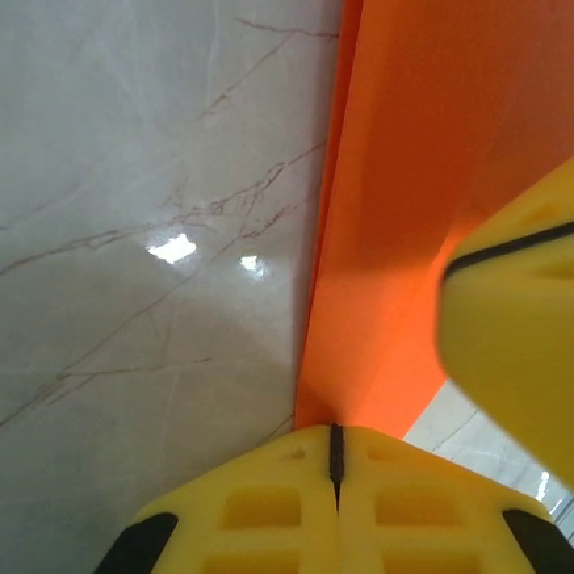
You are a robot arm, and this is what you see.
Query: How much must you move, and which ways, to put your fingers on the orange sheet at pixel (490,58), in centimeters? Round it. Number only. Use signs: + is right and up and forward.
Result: [3, 6, 2]
